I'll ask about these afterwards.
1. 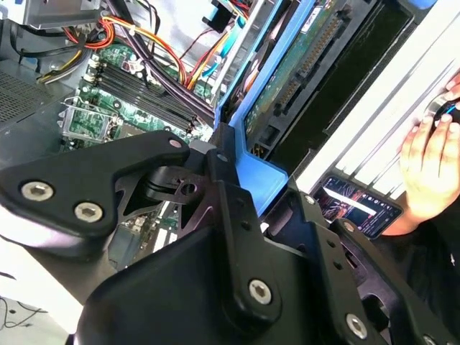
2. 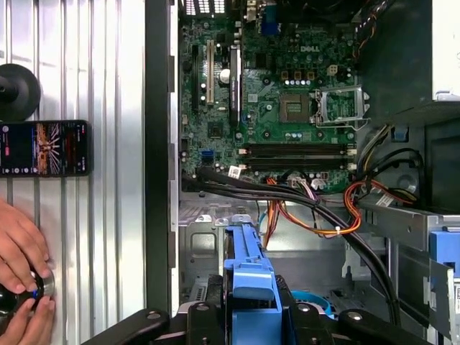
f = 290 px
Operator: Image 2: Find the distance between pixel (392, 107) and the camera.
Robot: Depth: 32 cm.
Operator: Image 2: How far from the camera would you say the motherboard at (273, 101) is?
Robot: I'd say 40 cm.
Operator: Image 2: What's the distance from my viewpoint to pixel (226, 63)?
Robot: About 39 cm.
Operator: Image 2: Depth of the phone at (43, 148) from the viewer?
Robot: Maybe 40 cm.
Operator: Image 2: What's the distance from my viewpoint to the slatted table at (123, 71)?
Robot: I'd estimate 41 cm.
